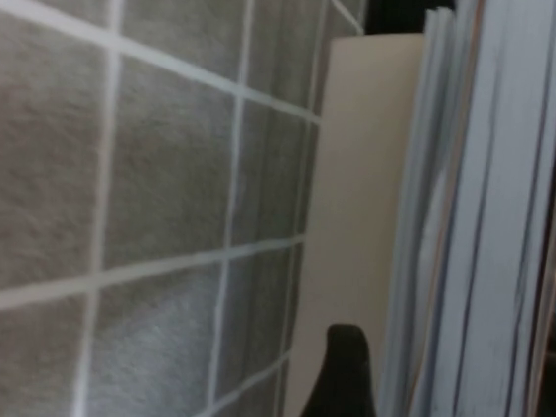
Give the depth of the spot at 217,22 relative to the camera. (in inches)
The photo places the spot at 217,22 at a depth of 6.1 inches.
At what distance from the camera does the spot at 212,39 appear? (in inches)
Along the camera's viewing axis, the spot at 212,39 is 6.0 inches out.
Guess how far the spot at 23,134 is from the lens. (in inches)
The distance from the camera to the spot at 23,134 is 4.0 inches.
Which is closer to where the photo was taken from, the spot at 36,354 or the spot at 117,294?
From the camera's viewpoint, the closer of the spot at 36,354 and the spot at 117,294 is the spot at 36,354.
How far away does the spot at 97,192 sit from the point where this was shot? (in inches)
The depth of the spot at 97,192 is 4.7 inches.
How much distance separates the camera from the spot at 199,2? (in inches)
From the viewpoint of this photo, the spot at 199,2 is 5.7 inches away.
